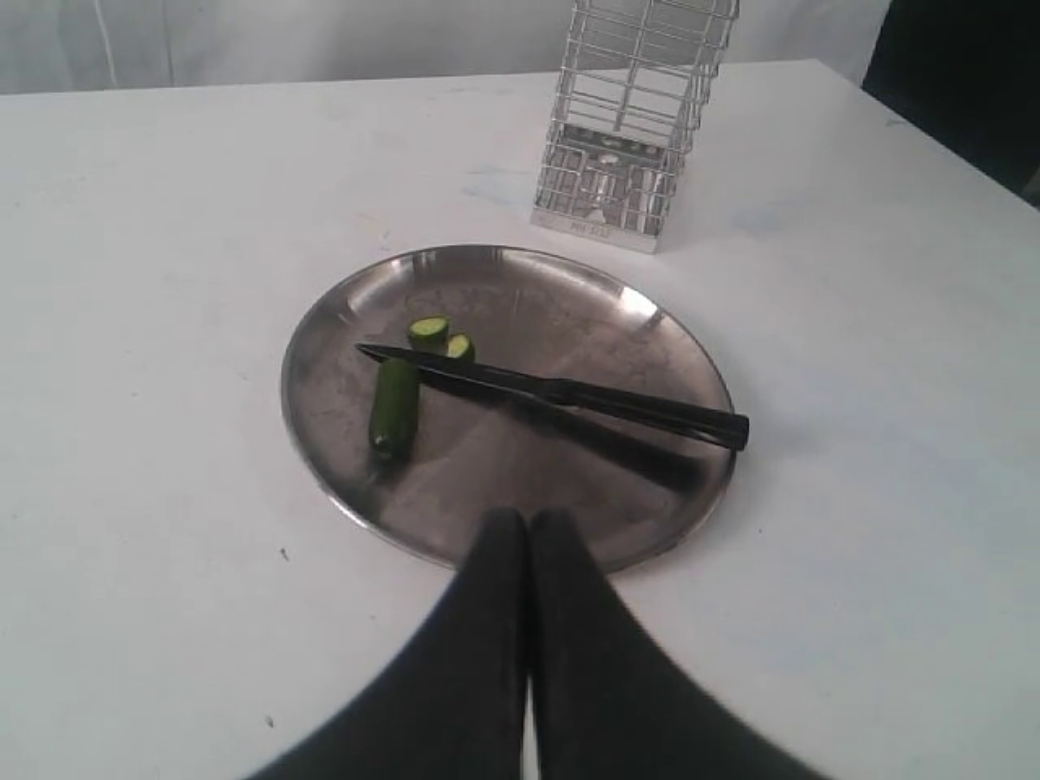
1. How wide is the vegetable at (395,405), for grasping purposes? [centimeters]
2.5 centimeters
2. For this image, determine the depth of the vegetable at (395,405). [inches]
16.7 inches
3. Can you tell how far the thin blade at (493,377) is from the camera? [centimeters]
45.7 centimeters
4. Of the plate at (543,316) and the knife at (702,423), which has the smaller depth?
the knife
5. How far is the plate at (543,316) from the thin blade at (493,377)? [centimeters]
8.5 centimeters
